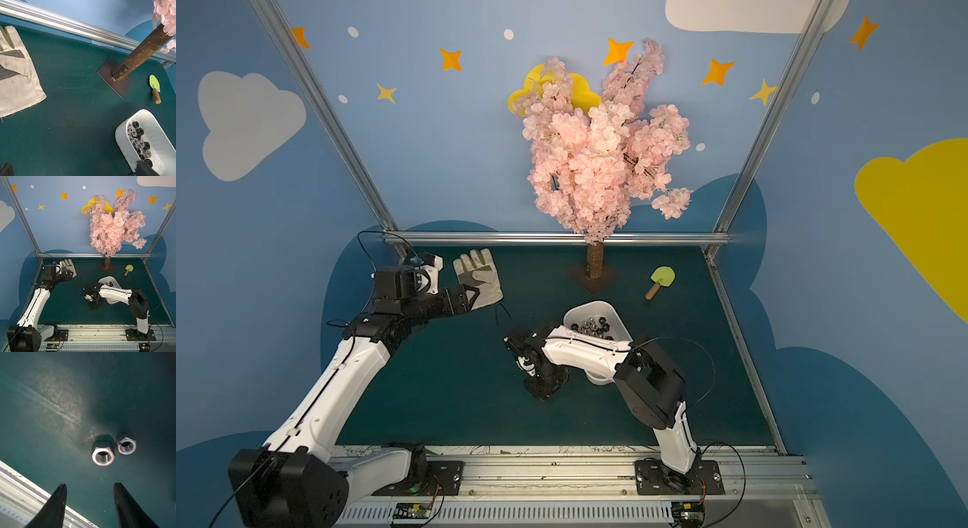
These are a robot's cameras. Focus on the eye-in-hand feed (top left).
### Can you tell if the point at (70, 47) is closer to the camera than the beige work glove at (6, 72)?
no

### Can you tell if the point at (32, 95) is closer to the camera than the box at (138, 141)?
yes

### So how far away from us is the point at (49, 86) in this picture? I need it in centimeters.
35.8cm.

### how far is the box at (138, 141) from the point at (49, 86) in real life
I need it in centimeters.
Approximately 34.0cm.

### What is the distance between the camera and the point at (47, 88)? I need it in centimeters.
It's about 35.2cm away.

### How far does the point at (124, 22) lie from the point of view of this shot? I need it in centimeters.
Its depth is about 49.3cm.

